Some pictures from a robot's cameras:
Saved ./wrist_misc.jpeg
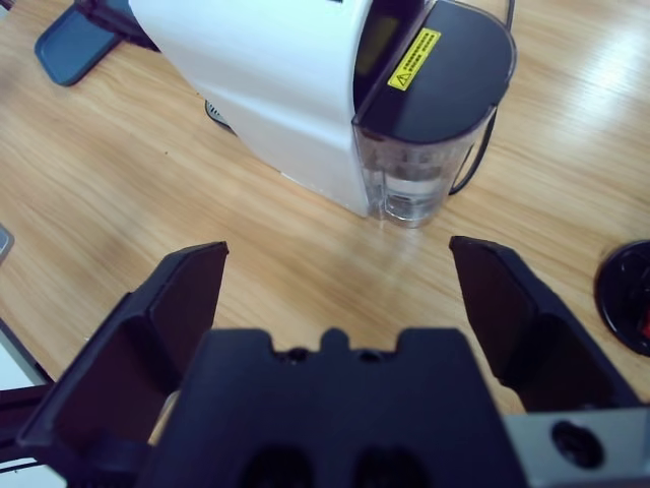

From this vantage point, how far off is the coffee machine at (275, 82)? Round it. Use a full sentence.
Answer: Along the camera's viewing axis, the coffee machine at (275, 82) is 20 cm out.
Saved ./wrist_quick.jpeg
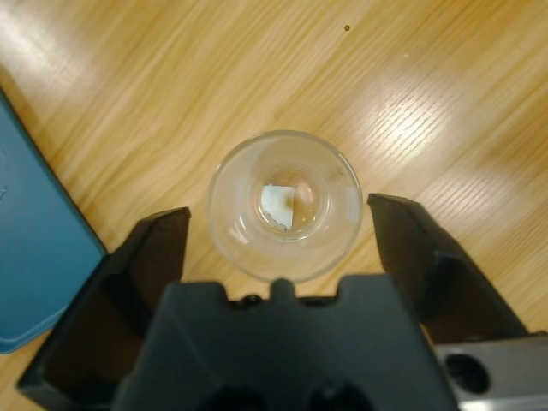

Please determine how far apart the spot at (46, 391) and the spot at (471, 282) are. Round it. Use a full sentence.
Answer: The distance separating the spot at (46, 391) and the spot at (471, 282) is roughly 10 cm.
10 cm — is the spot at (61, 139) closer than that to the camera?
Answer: no
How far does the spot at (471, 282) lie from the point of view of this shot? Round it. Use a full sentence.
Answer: The camera sees the spot at (471, 282) at a depth of 7 cm.
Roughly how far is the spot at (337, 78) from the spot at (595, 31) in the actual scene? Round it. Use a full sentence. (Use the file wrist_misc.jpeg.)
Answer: Between the spot at (337, 78) and the spot at (595, 31), the distance is 40 cm.
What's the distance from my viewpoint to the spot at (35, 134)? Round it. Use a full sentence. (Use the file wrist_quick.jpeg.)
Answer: Measured from the camera, the spot at (35, 134) is 20 cm away.
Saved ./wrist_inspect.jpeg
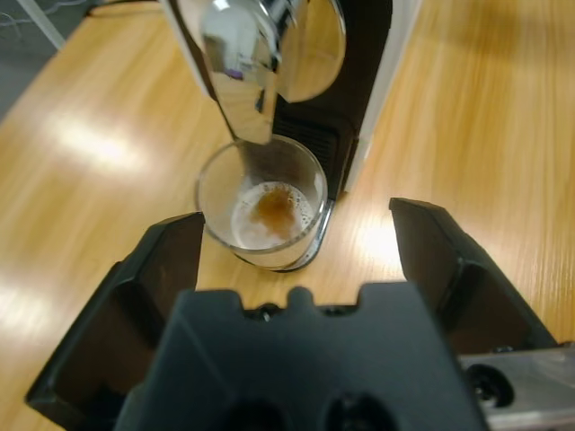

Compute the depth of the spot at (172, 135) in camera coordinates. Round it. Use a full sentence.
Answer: The picture puts the spot at (172, 135) at a depth of 29 cm.
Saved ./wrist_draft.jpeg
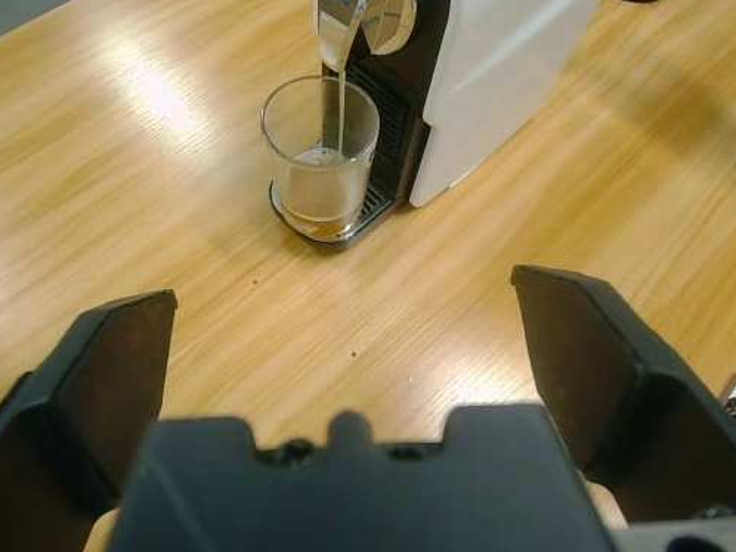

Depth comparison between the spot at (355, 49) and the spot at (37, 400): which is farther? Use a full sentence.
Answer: Of the spot at (355, 49) and the spot at (37, 400), the camera is farther from the spot at (355, 49).
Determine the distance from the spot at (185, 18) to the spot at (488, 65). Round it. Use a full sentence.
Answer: From the spot at (185, 18) to the spot at (488, 65) it is 34 cm.
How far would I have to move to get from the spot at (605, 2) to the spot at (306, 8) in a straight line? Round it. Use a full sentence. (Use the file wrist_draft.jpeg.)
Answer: The distance from the spot at (605, 2) to the spot at (306, 8) is 34 cm.
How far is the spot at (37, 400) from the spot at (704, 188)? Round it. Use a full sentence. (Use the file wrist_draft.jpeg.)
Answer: Measured point to point, the spot at (37, 400) and the spot at (704, 188) are 52 cm apart.
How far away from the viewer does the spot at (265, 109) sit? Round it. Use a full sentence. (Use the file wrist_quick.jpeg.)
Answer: The depth of the spot at (265, 109) is 19 cm.
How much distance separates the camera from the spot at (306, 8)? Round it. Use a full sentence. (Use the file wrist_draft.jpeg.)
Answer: The distance between the lens and the spot at (306, 8) is 49 cm.
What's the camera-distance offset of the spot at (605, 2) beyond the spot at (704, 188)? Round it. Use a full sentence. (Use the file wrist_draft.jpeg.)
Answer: The camera's distance to the spot at (605, 2) is greater than its distance to the spot at (704, 188) by 11 cm.
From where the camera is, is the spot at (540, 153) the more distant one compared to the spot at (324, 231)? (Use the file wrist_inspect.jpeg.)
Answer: yes
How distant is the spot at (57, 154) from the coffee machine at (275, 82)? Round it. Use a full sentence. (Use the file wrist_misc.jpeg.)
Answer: The Euclidean distance from the coffee machine at (275, 82) to the spot at (57, 154) measures 48 cm.
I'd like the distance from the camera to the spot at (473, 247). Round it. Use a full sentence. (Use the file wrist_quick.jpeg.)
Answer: The distance from the camera to the spot at (473, 247) comes out to 19 cm.
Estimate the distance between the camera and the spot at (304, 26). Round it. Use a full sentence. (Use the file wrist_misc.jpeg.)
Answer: The distance from the camera to the spot at (304, 26) comes out to 16 cm.
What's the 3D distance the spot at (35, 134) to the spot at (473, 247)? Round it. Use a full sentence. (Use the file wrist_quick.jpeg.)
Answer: The Euclidean distance from the spot at (35, 134) to the spot at (473, 247) measures 36 cm.
